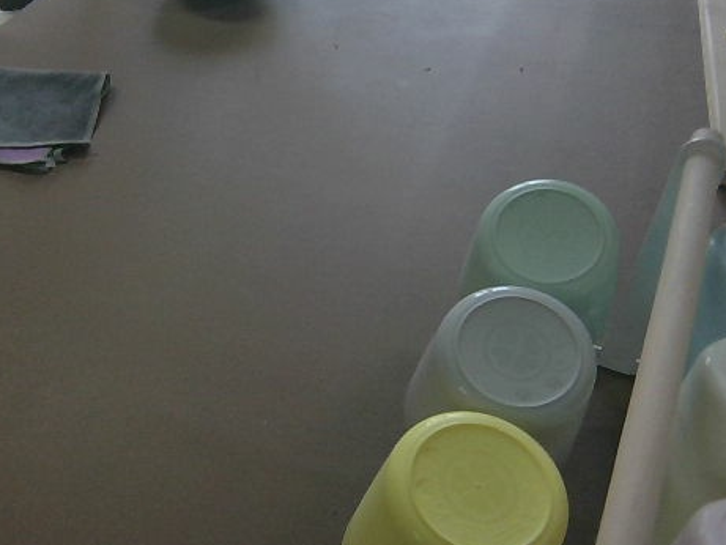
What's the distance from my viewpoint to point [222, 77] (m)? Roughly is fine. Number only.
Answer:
0.66
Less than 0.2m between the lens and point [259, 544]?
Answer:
no
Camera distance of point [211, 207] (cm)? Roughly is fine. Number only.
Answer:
55
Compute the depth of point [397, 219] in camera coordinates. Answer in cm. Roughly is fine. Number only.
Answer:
54
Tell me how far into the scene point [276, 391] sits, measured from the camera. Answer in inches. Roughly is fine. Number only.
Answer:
17
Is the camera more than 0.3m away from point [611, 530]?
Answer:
no
